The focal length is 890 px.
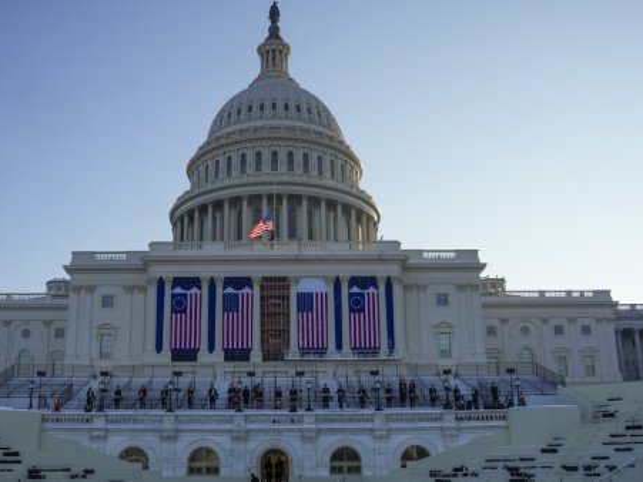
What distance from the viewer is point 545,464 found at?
46359mm

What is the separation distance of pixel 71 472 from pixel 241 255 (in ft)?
110

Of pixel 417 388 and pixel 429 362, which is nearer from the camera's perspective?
pixel 417 388

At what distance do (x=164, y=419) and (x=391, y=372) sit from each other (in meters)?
27.1

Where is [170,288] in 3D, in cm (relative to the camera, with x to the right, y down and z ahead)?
(-1287, 408, 7568)

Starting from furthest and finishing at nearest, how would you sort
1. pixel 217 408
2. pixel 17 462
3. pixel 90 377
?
pixel 90 377, pixel 217 408, pixel 17 462

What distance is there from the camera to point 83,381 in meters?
67.8

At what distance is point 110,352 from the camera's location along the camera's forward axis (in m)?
76.1

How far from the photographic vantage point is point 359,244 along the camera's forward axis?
79444mm

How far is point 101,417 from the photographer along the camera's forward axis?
50300 millimetres

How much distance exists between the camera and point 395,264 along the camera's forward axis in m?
77.2

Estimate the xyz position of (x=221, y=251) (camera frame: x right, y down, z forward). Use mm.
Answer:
(-8657, 935, 77220)

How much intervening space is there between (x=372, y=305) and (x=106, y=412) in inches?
1197

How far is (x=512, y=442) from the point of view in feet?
166

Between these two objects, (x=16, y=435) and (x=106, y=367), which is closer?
(x=16, y=435)

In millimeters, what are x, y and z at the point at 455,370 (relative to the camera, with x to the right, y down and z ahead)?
(11217, 10820, 75371)

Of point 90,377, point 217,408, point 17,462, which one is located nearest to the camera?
point 17,462

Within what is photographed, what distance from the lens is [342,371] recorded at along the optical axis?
7268 centimetres

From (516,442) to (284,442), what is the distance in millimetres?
13040

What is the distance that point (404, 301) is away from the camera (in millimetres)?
78718

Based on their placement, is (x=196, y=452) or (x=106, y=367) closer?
(x=196, y=452)

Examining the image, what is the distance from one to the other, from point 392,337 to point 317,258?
9.22 m

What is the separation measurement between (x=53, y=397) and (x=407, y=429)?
2435 centimetres
